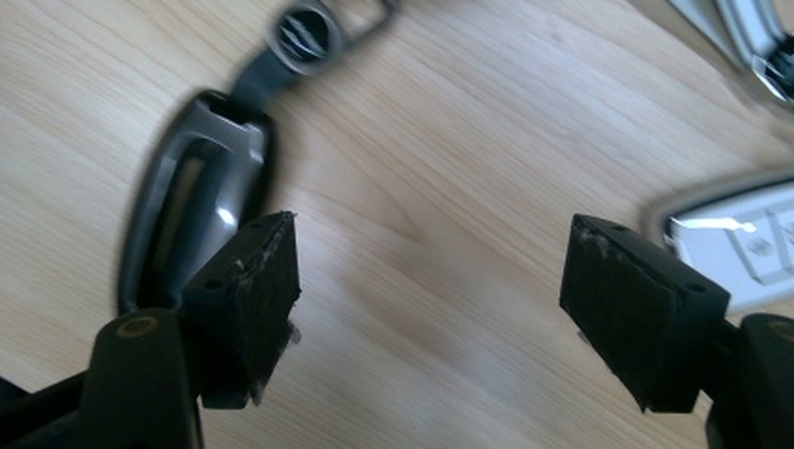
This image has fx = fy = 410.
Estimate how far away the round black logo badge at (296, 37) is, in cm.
11.7
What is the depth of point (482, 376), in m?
0.152
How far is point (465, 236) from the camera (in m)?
0.144
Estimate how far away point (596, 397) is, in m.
0.153
